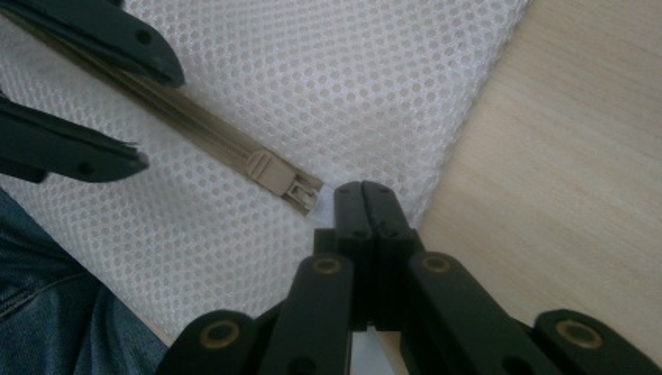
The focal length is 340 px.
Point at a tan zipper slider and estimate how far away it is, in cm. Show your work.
Pixel: (269, 171)
Edges: (250, 158), (316, 202)
Apparent size = sqrt((316 - 250)^2 + (202 - 158)^2) = 79 px
Actual size ≈ 2.7 cm
Depth = focal length * actual size / apparent size = 340 * 2.7 / 79 = 11.6 cm
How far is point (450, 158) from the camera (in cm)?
10.5
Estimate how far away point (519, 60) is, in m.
0.102
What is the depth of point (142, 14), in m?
0.128
